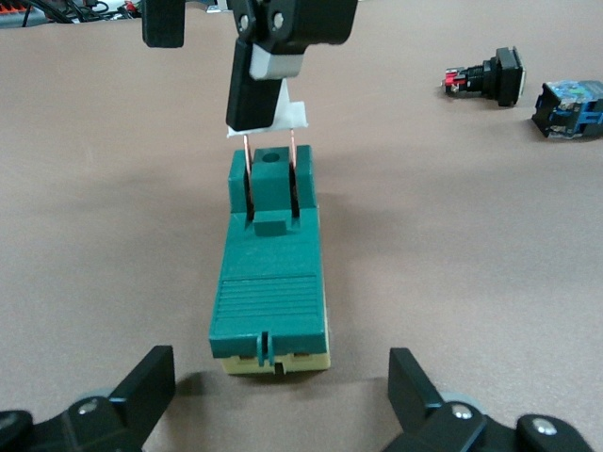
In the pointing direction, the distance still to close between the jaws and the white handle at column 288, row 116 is 3 cm.
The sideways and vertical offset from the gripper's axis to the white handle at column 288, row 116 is 0 cm right and 12 cm up.
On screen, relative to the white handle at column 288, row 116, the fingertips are lower.
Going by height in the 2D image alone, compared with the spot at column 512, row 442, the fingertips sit higher.
